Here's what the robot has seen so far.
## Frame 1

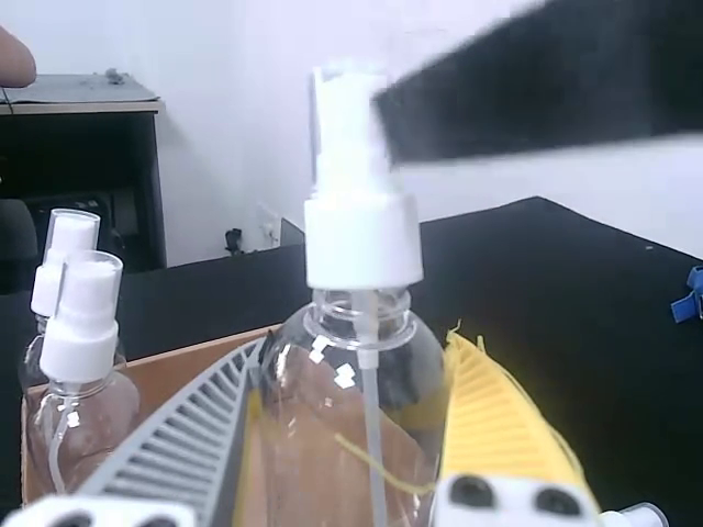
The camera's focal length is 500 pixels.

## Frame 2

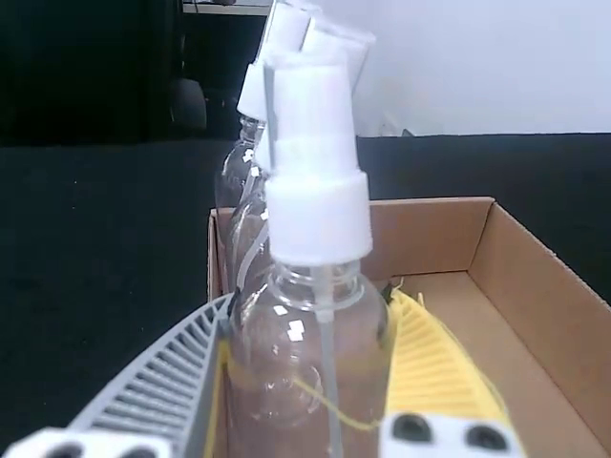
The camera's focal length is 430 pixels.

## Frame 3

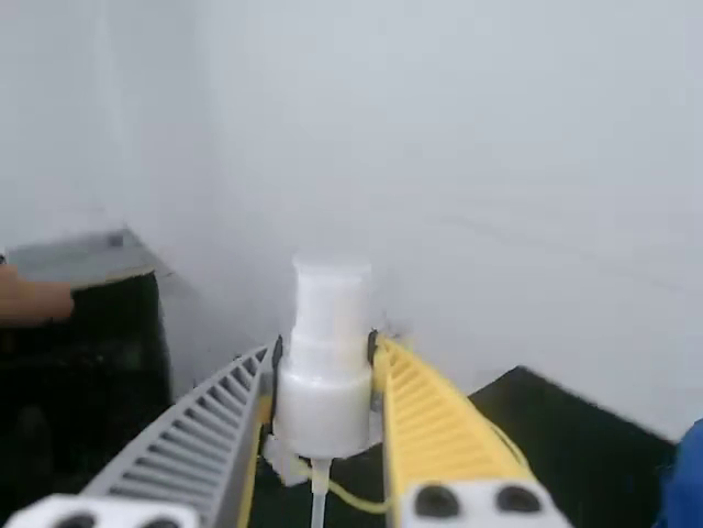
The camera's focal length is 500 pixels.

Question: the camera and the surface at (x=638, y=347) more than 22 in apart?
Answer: Nope

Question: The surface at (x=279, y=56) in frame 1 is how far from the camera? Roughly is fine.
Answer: Roughly 53 in

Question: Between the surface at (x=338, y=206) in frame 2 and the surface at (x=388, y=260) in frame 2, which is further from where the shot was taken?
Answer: The surface at (x=388, y=260) in frame 2

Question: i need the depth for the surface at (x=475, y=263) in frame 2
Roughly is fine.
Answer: Roughly 11 in

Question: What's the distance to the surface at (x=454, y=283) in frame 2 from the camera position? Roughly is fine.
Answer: Roughly 11 in

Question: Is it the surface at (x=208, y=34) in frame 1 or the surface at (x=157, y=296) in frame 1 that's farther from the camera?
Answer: The surface at (x=208, y=34) in frame 1

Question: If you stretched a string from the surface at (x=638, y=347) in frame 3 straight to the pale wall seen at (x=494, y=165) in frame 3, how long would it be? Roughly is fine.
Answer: Roughly 8 in

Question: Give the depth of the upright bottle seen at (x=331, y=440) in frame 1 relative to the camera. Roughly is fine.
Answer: Roughly 4 in

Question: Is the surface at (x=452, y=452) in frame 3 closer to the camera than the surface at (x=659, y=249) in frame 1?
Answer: Yep

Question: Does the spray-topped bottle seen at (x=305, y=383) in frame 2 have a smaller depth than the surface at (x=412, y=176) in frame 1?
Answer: Yep

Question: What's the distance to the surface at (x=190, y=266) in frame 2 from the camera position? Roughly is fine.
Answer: Roughly 11 in

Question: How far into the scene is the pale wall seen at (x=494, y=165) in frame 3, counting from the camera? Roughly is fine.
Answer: Roughly 18 in

